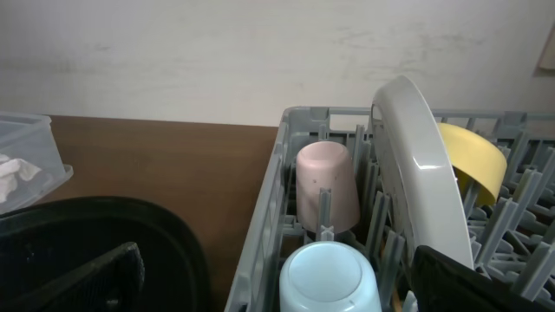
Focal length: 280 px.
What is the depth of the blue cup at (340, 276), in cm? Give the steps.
Real size ≈ 5.5 cm
Edge pixels: (280, 276), (375, 276)
Apparent size = 375 − 280 = 95 px
Depth = focal length × real size ÷ apparent size = 280 × 5.5 ÷ 95 = 16.2 cm
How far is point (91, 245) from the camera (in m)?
0.331
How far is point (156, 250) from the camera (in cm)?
32.2
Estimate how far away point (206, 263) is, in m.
0.299
